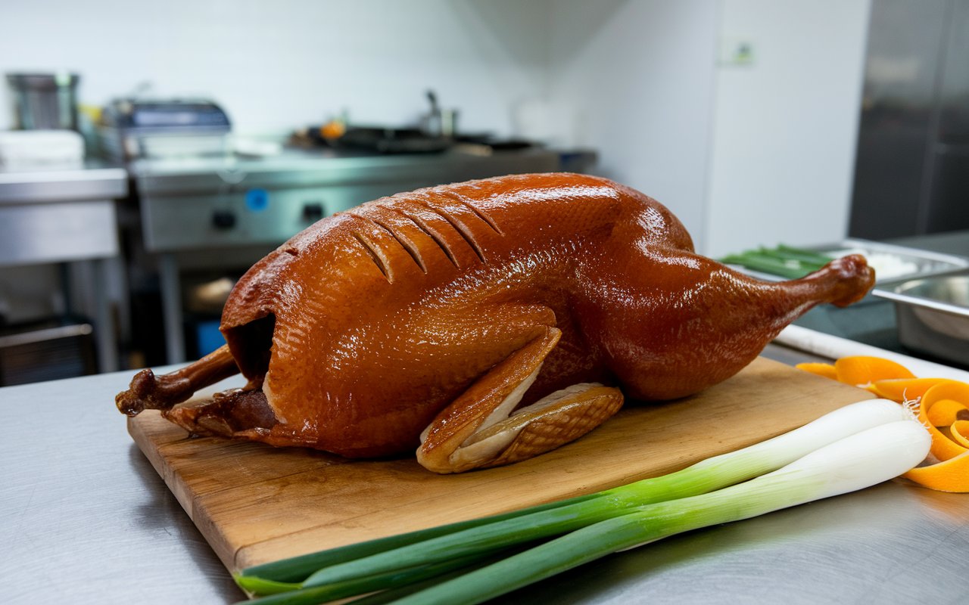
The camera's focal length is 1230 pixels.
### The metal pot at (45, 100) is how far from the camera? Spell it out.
Three hundred forty-eight centimetres

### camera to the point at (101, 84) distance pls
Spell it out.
Three hundred seventy-three centimetres

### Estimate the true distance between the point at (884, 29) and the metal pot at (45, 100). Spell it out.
Two hundred eighty-seven centimetres

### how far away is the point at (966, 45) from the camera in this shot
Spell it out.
Four hundred thirty-four centimetres

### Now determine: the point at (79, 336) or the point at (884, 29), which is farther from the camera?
The point at (884, 29)

